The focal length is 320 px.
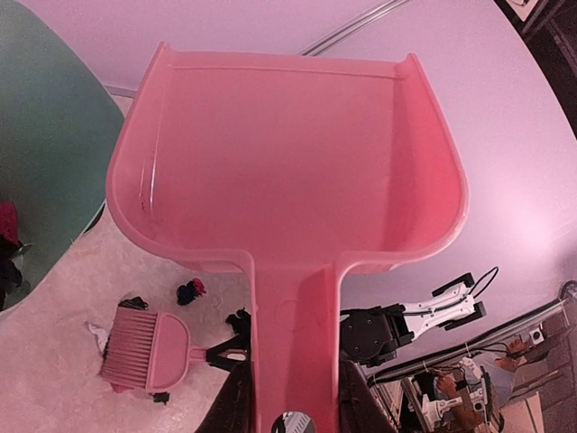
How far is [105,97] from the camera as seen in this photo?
0.704 ft

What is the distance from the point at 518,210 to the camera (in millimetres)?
739

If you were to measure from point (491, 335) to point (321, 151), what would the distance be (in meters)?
0.98

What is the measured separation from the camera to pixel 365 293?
94.9 centimetres

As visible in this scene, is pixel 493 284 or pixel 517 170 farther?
pixel 493 284

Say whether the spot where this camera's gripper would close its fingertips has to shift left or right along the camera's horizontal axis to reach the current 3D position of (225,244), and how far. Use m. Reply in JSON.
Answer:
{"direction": "left", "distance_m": 0.028}

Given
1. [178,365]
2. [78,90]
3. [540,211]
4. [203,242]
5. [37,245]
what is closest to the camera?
[203,242]

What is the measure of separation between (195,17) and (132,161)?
57.7 centimetres

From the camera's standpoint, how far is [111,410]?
1.028 feet

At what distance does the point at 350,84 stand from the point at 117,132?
0.18 meters

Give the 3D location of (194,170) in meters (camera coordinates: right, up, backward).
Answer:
(-0.043, 0.021, -0.139)

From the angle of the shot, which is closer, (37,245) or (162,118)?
(162,118)

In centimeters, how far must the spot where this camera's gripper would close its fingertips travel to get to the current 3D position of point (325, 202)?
7.5

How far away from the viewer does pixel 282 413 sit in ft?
0.25

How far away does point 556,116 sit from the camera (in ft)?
2.13

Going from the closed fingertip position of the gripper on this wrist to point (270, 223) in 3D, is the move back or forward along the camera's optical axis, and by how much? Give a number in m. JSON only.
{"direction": "forward", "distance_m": 0.042}

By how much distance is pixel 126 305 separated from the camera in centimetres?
41.3

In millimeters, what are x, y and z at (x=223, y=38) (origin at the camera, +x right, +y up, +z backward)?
(-153, 413, -648)

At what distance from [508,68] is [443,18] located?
239mm

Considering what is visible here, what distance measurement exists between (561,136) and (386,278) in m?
0.69

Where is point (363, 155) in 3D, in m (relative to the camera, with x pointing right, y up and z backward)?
(0.035, 0.029, -0.148)

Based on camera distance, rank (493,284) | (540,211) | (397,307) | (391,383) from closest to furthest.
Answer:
(397,307), (540,211), (493,284), (391,383)

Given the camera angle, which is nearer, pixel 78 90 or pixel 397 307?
pixel 78 90

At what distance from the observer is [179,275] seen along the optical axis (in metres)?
0.54

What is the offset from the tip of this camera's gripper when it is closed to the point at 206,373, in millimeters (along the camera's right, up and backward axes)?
(-140, -212, -388)

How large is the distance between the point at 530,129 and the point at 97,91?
0.97 meters

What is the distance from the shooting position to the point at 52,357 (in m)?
0.28
